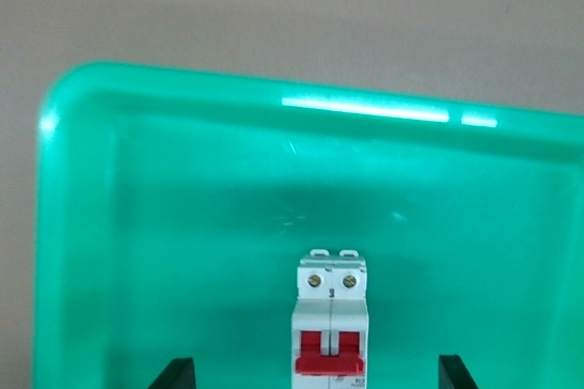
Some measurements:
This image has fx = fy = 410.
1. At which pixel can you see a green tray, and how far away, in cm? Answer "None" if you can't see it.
108,222, 25.1 cm
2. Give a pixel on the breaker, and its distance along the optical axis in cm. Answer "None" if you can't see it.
331,329, 19.5 cm
